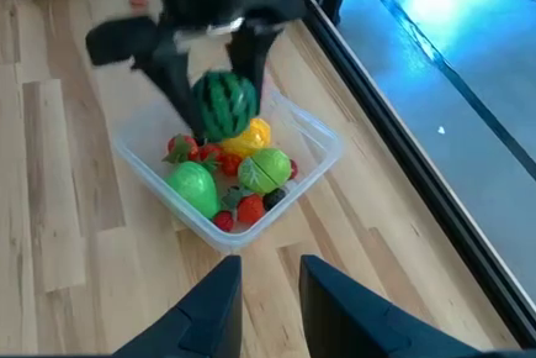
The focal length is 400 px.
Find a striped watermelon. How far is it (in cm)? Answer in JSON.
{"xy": [223, 90], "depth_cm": 35.8}
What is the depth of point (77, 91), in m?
0.49
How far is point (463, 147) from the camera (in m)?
1.88
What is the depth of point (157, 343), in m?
0.06
